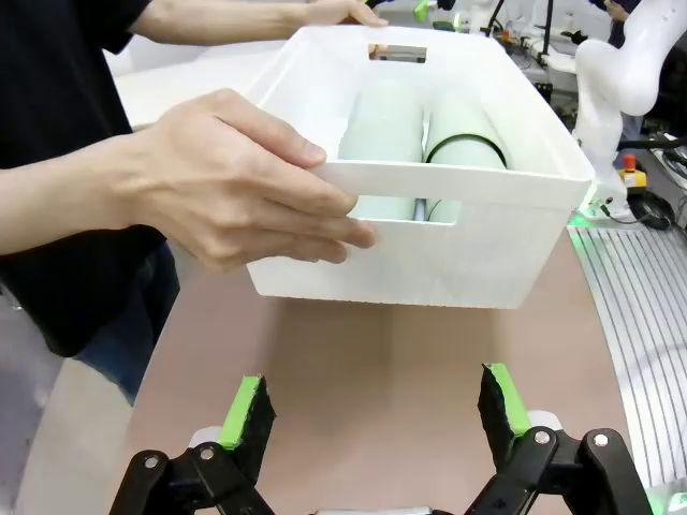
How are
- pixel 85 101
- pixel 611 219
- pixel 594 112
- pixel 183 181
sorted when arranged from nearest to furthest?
pixel 183 181 → pixel 85 101 → pixel 594 112 → pixel 611 219

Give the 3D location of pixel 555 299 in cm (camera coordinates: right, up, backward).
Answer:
(29.5, -4.8, -49.3)

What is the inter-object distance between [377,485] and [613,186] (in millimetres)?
843

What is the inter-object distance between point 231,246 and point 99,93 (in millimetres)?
438

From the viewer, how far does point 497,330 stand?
1.534 ft

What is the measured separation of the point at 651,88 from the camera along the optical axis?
52.8cm

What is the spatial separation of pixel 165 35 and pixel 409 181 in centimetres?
49.0

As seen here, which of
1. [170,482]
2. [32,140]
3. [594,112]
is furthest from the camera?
[594,112]

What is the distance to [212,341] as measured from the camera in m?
0.48

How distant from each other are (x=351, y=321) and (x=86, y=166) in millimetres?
361

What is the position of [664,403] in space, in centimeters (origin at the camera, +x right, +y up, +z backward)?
(55.7, -24.2, -48.2)

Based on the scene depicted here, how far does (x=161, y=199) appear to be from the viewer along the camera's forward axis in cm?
20.8

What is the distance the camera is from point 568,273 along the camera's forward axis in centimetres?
52.5

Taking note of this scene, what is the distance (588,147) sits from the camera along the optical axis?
722mm

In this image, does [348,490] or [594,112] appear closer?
[348,490]

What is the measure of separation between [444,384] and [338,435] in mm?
133

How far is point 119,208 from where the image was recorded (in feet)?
0.71

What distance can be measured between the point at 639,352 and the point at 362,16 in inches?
28.70

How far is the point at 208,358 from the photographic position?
0.46 metres

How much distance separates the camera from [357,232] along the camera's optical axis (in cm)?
24.4

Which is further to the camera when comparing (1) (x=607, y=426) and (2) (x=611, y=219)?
(2) (x=611, y=219)

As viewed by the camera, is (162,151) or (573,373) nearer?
(162,151)

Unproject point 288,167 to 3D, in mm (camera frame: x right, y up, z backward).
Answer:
(-31, 52, -204)
